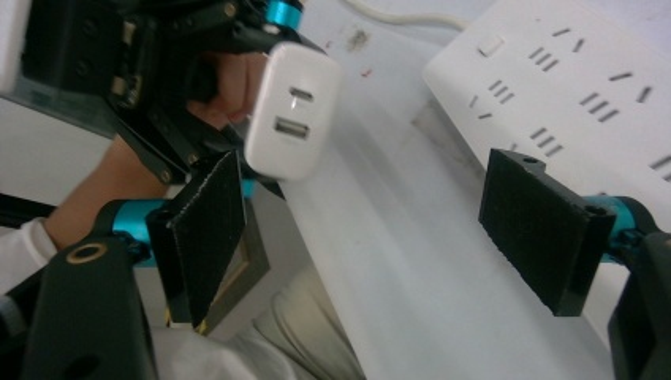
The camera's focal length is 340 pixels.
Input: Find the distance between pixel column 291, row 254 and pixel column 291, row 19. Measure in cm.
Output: 122.3
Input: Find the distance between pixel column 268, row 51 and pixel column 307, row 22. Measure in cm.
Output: 35.0
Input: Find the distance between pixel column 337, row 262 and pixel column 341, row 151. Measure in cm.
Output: 10.5
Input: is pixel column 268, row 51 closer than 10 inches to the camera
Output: Yes
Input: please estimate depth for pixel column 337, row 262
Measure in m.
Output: 0.279
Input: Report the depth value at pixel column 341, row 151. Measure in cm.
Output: 32.3
